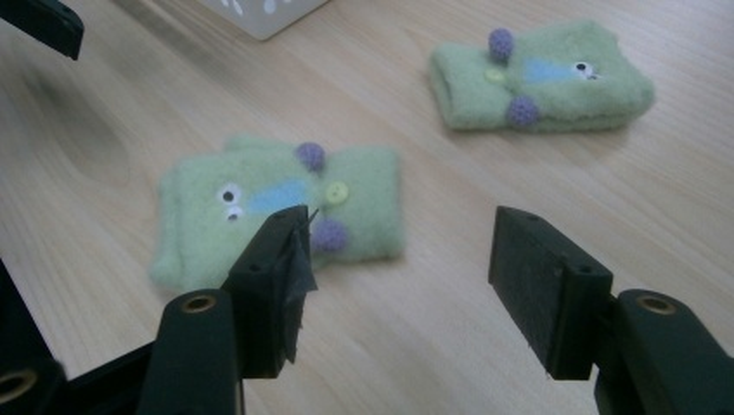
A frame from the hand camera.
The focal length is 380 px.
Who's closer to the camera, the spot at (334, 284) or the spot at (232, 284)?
The spot at (232, 284)
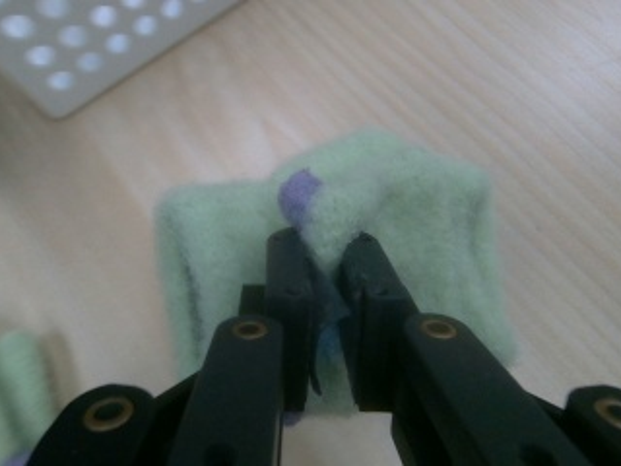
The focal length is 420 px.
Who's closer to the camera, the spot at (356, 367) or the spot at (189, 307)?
The spot at (356, 367)
